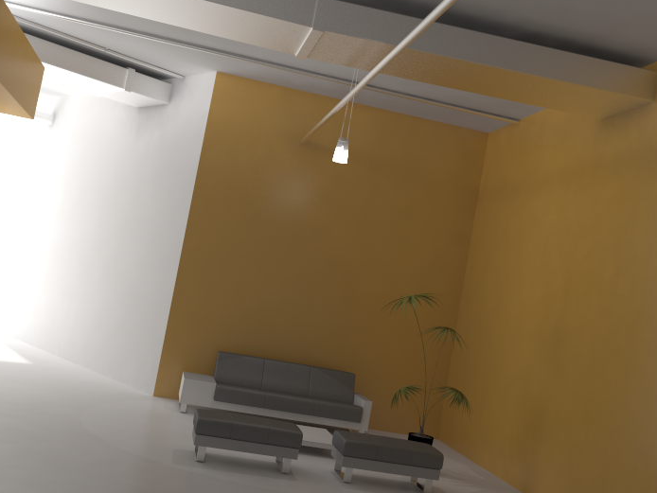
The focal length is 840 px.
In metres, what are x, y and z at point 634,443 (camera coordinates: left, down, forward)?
(-2.64, 1.70, 7.26)

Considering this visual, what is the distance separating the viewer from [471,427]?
10.9 meters

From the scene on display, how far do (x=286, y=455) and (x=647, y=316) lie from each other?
3.52 m

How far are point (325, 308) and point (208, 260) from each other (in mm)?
1744

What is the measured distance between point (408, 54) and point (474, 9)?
0.71m

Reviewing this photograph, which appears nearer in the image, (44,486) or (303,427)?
(44,486)

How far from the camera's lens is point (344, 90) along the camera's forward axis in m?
11.3

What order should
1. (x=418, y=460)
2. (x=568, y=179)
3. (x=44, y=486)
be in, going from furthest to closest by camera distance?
(x=568, y=179), (x=418, y=460), (x=44, y=486)

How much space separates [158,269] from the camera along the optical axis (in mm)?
11781

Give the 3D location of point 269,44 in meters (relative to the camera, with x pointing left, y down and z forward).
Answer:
(0.58, -1.97, 8.14)

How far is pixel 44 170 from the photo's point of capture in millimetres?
15520

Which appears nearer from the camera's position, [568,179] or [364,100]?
[568,179]

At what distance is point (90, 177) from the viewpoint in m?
14.0

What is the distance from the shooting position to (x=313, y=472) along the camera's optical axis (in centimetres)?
826

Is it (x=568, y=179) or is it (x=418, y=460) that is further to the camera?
(x=568, y=179)

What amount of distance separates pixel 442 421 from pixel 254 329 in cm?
298

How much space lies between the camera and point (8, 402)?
9033 millimetres

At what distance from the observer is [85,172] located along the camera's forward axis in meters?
14.2

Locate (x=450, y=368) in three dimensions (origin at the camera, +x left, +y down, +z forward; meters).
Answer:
(-1.74, 1.75, 12.05)

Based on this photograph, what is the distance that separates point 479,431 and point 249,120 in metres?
5.17

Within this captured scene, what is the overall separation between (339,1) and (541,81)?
2.07 metres

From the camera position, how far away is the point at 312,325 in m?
11.7

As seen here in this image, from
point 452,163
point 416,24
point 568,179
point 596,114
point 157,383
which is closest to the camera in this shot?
point 416,24
